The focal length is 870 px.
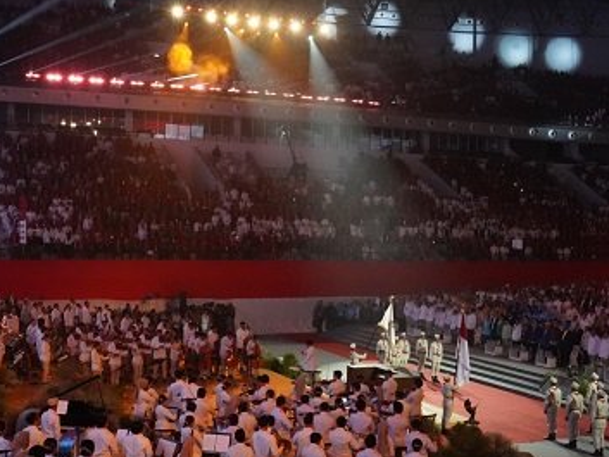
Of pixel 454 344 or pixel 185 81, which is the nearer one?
pixel 454 344

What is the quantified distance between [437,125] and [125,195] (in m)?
21.6

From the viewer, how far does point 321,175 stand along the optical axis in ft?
139

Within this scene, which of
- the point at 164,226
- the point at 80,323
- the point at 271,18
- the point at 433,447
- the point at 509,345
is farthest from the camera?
the point at 271,18

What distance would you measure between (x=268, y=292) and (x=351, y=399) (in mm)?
15267

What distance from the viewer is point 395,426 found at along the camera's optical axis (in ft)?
43.9

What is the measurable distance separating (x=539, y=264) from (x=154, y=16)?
20001mm

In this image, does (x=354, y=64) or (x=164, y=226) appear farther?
(x=354, y=64)

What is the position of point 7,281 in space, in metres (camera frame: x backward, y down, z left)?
(-25.42, 1.59, 8.86)

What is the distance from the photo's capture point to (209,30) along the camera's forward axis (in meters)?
42.6

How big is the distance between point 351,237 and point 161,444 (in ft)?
75.3

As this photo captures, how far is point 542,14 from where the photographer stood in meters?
53.3

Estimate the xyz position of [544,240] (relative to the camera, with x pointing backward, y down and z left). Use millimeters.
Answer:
(-37201, 537, -10125)

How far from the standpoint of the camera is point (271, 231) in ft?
107

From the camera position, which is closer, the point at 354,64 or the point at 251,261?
the point at 251,261

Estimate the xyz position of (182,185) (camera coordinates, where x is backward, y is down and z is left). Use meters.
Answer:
(-35.73, -1.77, 5.07)

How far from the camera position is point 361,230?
117 feet

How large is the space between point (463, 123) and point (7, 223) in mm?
28172

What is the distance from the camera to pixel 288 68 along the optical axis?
46.5 meters

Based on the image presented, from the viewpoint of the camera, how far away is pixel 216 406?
15306mm

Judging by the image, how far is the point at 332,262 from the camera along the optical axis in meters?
31.4

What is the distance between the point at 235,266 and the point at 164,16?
15.0 meters

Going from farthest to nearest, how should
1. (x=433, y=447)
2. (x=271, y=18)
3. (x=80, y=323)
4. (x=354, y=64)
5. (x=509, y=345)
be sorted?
(x=354, y=64), (x=271, y=18), (x=509, y=345), (x=80, y=323), (x=433, y=447)
